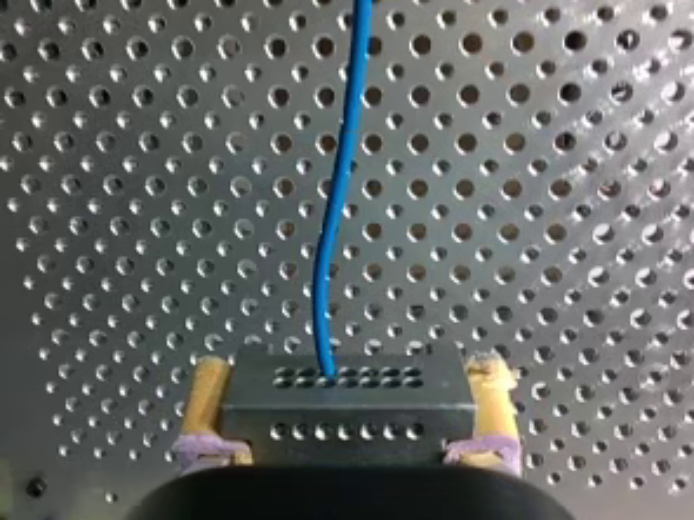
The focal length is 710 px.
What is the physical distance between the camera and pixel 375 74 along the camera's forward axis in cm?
30.0

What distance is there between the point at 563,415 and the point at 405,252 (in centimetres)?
11.3

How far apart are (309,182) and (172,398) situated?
0.455 ft

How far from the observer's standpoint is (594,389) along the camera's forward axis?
13.30 inches

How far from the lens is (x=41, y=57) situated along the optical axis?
0.31m

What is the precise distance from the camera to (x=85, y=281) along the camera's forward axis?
1.140 ft

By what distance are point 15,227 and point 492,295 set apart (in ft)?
0.75

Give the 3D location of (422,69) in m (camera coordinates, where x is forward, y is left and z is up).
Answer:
(0.297, -0.031, 0.079)

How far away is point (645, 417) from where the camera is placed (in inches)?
13.43

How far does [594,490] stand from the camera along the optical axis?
0.36 m

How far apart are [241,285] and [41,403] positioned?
13.5cm

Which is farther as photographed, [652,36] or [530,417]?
[530,417]

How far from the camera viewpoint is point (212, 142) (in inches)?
12.44

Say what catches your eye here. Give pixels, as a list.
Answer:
- connector [347,408]

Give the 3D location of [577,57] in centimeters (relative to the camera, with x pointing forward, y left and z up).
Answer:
(28.9, -9.2, 8.1)

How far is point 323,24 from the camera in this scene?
0.29 metres
